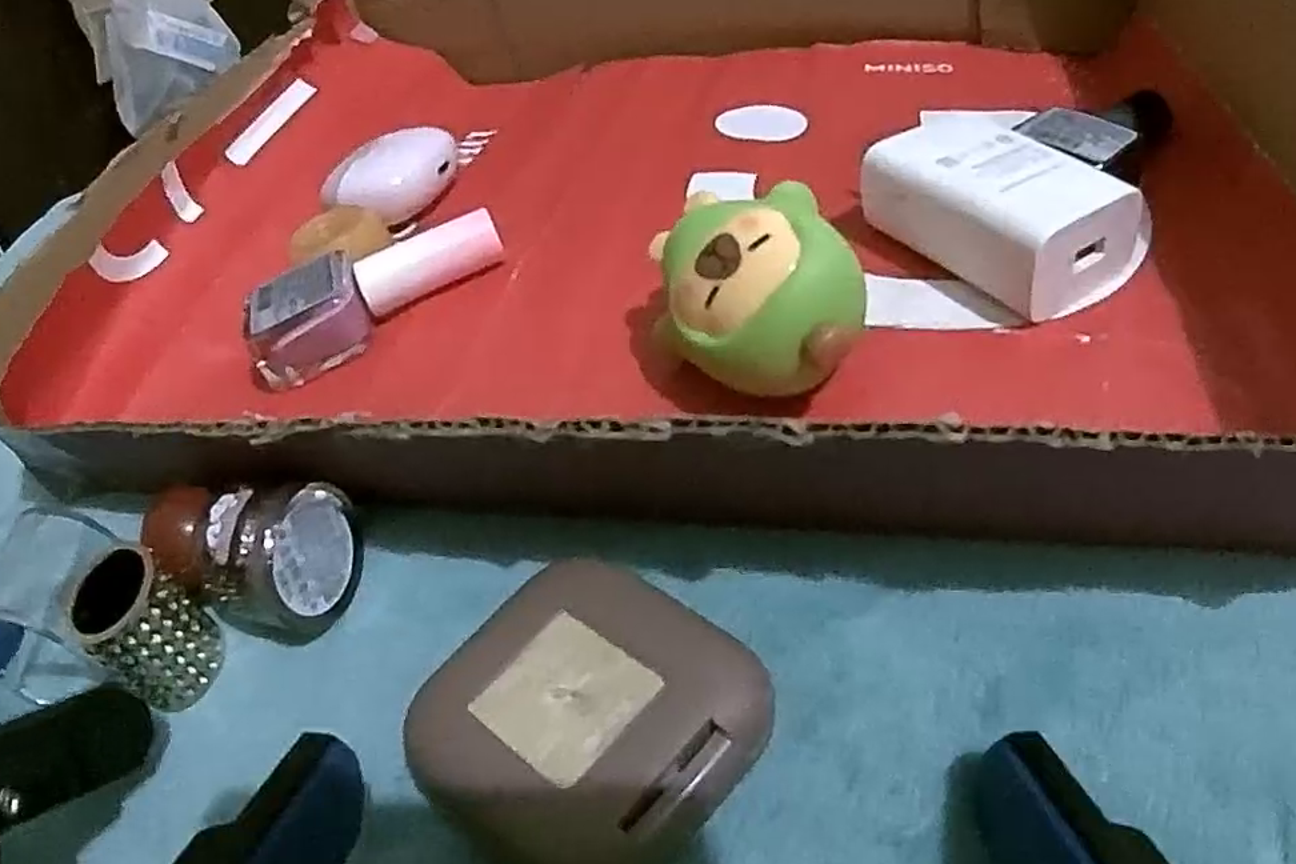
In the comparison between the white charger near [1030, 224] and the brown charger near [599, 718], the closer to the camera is the brown charger.
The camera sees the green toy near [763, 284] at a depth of six inches.
